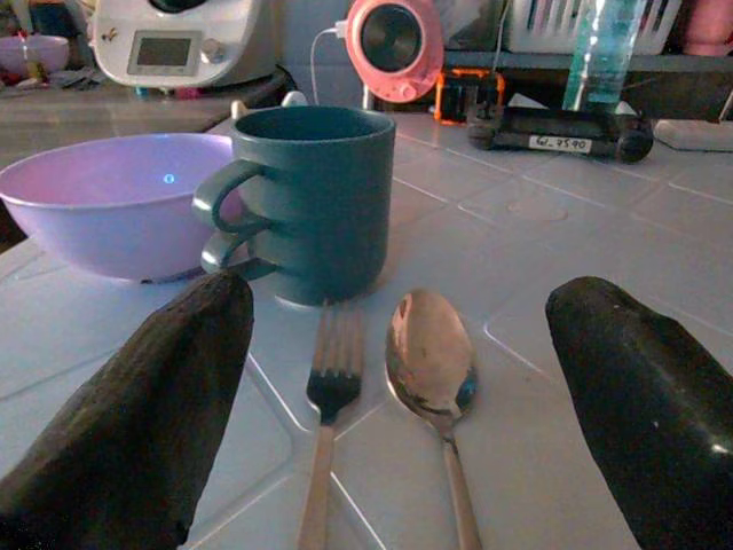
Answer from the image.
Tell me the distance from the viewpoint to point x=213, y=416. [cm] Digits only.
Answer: 7.7
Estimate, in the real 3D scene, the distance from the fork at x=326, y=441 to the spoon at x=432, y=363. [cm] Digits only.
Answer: 4.8
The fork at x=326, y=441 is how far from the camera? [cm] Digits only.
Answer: 15.7
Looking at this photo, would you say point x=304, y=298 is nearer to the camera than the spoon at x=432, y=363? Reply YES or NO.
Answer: NO
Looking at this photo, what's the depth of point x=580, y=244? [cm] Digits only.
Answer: 29.2
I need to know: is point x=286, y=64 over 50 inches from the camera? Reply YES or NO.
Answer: NO
